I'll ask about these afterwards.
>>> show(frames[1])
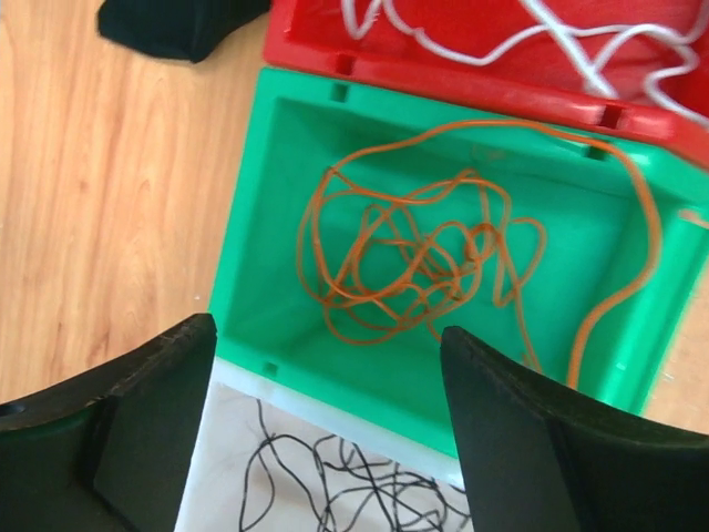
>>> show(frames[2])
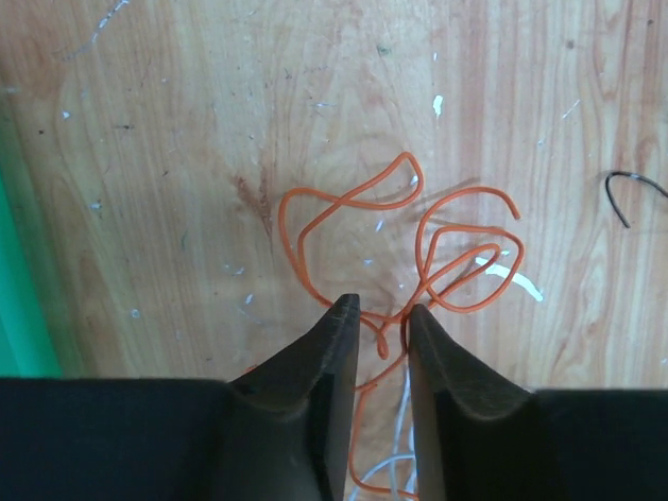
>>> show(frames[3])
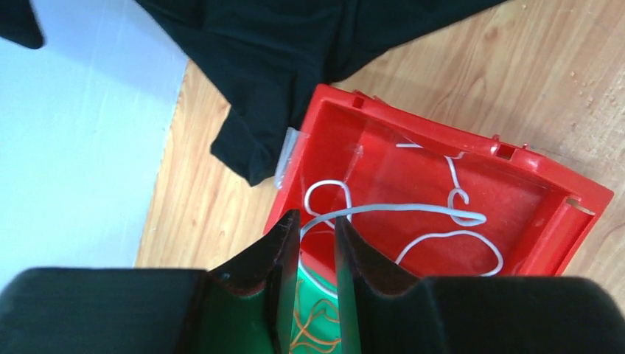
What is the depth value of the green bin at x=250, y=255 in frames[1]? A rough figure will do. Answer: Around 20 cm.
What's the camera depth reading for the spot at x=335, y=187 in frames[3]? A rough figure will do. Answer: Maybe 28 cm.
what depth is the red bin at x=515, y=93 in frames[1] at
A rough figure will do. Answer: Depth: 16 cm.
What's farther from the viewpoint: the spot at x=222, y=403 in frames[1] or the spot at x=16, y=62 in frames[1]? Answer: The spot at x=16, y=62 in frames[1] is further.
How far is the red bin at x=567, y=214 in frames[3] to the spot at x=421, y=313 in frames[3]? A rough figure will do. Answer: Somewhere around 19 cm.
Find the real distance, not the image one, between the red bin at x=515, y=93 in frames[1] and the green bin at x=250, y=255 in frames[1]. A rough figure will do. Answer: My estimate is 12 cm.
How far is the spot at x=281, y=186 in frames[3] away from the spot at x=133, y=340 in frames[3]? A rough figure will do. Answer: Just about 20 cm.
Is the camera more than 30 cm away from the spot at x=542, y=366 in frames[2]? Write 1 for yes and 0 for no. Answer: 0
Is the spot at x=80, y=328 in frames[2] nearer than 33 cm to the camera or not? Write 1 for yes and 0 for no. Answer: 1
